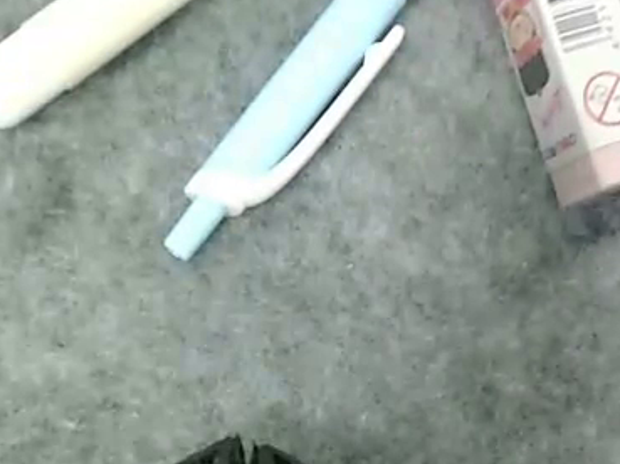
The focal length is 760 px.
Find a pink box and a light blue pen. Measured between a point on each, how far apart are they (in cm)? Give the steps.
Pink box: at (572, 59), depth ≈ 13.8 cm
Light blue pen: at (289, 94), depth ≈ 13.7 cm
Gap in the image plane ≈ 5.2 cm
Depth gap = 13.8 - 13.7 = 0.1 cm
Straight-line distance = √(gap in the image plane² + depth gap²) = √(5.2² + 0.1²) = 5.2 cm
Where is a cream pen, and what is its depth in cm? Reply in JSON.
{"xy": [94, 17], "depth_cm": 12.9}
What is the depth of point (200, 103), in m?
0.138
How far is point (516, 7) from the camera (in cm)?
14.5
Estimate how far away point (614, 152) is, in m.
0.139
